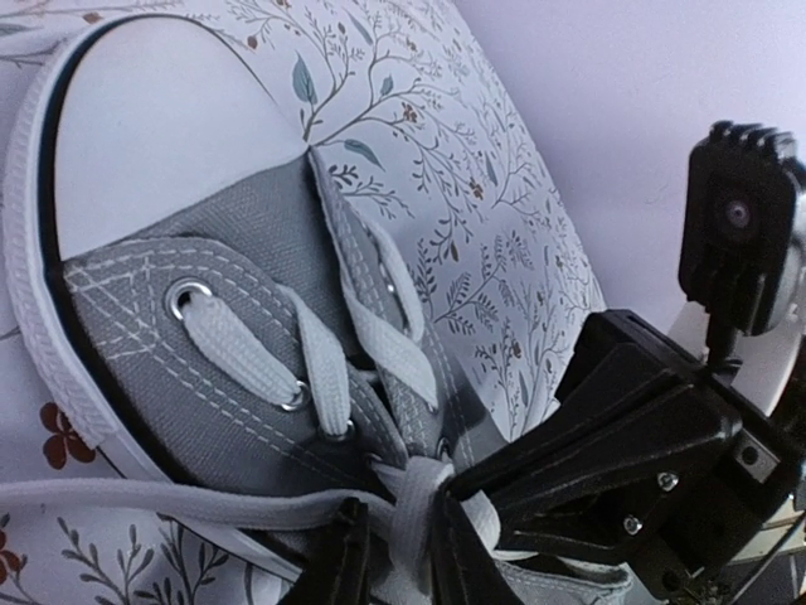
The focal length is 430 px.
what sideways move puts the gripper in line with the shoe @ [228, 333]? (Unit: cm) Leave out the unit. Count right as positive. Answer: -3.2
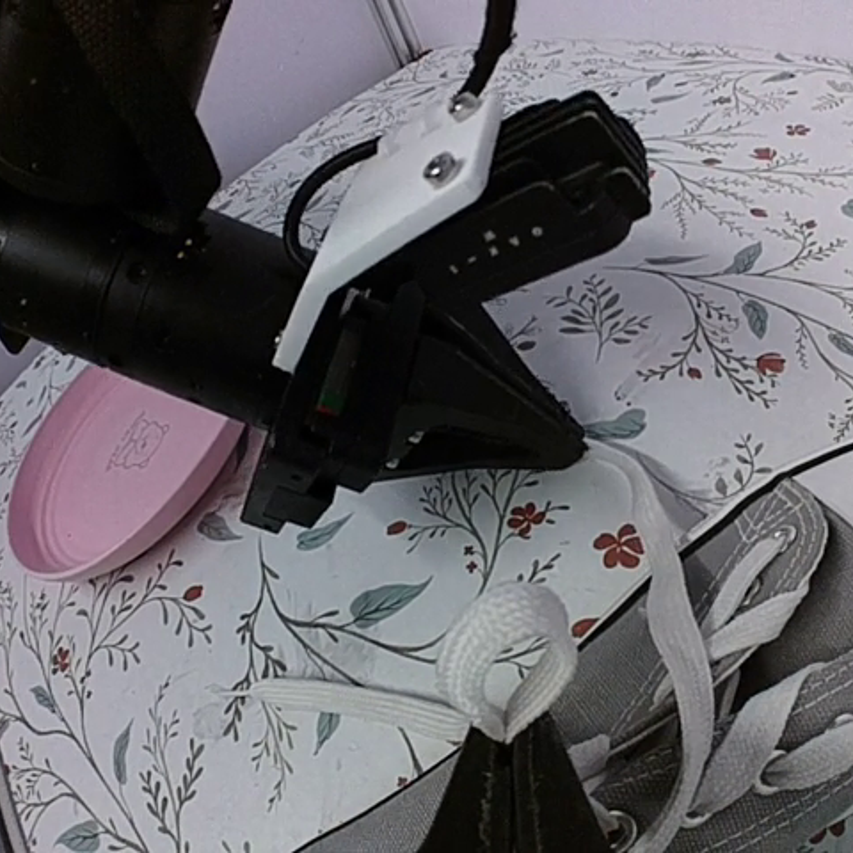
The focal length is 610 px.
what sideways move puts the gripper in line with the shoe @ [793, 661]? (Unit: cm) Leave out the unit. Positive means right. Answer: 5.7
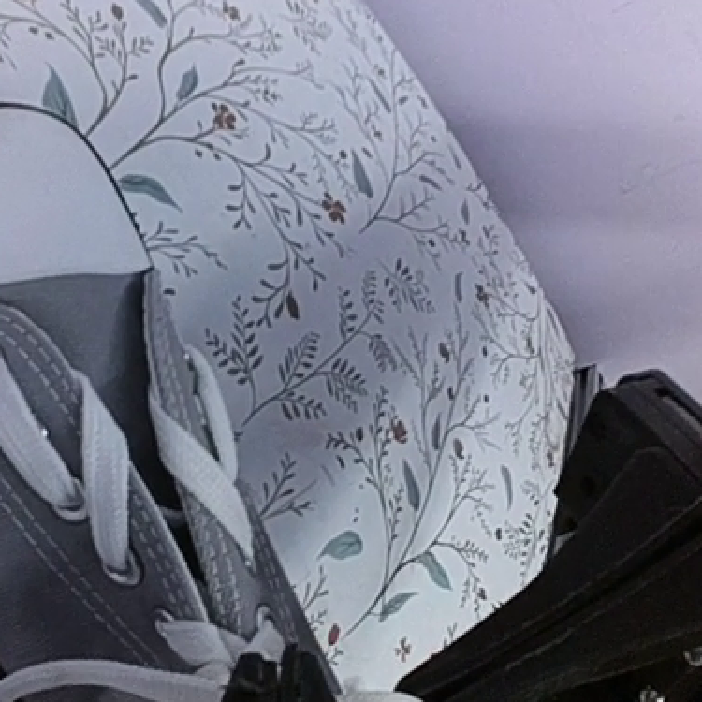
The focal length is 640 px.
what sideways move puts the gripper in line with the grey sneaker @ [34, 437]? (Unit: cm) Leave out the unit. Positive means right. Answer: -4.6
